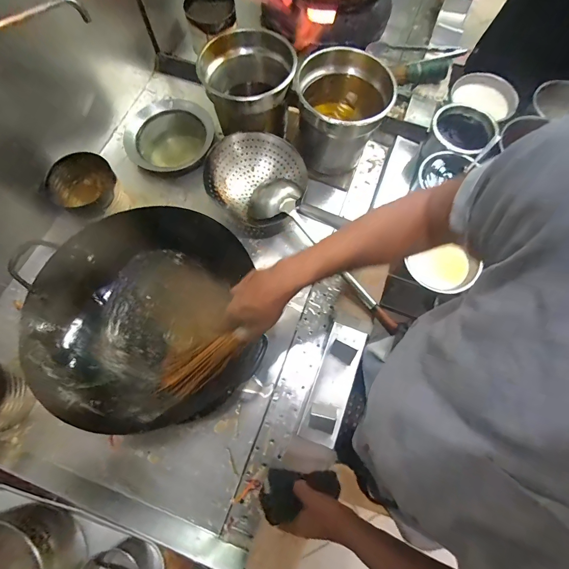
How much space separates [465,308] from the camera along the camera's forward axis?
287 millimetres

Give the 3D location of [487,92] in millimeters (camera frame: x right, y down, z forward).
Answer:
(566, -538, 894)

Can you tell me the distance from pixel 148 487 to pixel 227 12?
1.274 meters

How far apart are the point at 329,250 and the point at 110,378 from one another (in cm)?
49.3

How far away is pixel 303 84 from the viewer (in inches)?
31.85

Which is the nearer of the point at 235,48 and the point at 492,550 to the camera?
the point at 492,550

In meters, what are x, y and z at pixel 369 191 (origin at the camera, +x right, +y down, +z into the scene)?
(0.239, -0.262, 0.902)

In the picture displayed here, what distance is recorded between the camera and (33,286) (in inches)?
24.23

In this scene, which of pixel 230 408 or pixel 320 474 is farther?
pixel 230 408

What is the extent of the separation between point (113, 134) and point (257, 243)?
539mm

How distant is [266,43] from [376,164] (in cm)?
42.0

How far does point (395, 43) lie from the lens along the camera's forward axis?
1.066m

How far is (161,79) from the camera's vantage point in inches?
39.55

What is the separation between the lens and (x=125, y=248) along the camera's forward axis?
0.711 metres

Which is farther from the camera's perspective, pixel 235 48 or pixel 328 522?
pixel 235 48

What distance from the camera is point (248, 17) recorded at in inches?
43.96

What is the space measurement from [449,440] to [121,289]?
66.7cm

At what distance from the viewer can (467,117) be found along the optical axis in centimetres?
82.5

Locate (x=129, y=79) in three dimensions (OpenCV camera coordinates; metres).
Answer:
(-0.461, -0.609, 0.953)

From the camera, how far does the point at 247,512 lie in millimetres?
652

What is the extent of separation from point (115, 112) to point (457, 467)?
44.00 inches

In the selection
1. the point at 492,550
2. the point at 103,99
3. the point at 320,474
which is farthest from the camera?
the point at 103,99

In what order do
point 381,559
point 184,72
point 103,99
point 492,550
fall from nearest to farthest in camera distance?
point 492,550 < point 381,559 < point 103,99 < point 184,72
